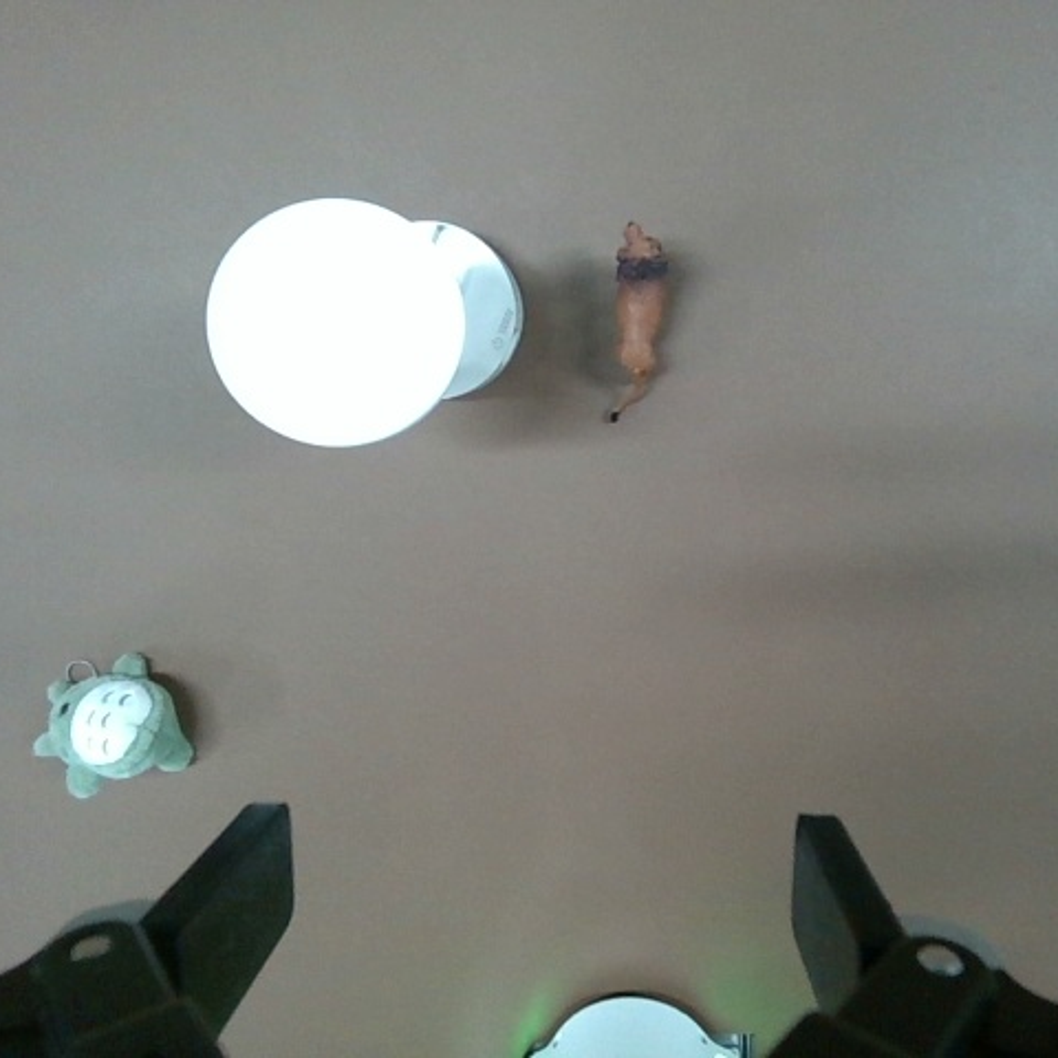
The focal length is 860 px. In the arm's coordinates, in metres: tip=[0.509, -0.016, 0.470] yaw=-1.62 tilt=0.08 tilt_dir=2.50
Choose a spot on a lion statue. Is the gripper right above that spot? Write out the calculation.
Lion statue: pixel (642, 320)
Spot straight below the gripper: (611, 525)
Error right in the image ≈ 0.024 m
Error up in the image ≈ 0.141 m
Image right, in the arm's axes = (cos(yaw), sin(yaw)) = (cos(-1.62), sin(-1.62)) = (-0.049, -0.999)
Image up, in the arm's axes = (-sin(yaw), cos(yaw)) = (0.999, -0.049)
Move = error right × image right + error up × image up = 0.024 × (-0.049, -0.999) + 0.141 × (0.999, -0.049) = (0.140, -0.031) m
Goal = tip + move = (0.509, -0.016) + (0.140, -0.031) = (0.649, -0.047) m
Distance to move = √(0.140² + (-0.031)²) = 0.143 m
Lined up (within 0.02 m)? 0.143 ≥ 0.02, so no
